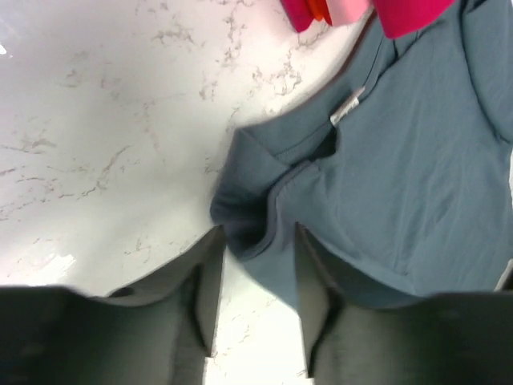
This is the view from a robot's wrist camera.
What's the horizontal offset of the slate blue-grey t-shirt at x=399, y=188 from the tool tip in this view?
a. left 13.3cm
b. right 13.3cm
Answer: b. right 13.3cm
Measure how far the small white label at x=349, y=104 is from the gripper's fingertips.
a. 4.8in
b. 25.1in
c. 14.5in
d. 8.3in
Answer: a. 4.8in
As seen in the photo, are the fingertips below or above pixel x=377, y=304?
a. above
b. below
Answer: a. above
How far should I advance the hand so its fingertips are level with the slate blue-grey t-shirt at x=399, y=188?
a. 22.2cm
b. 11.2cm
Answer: b. 11.2cm
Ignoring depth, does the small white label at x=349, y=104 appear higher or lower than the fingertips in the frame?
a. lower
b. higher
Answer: b. higher
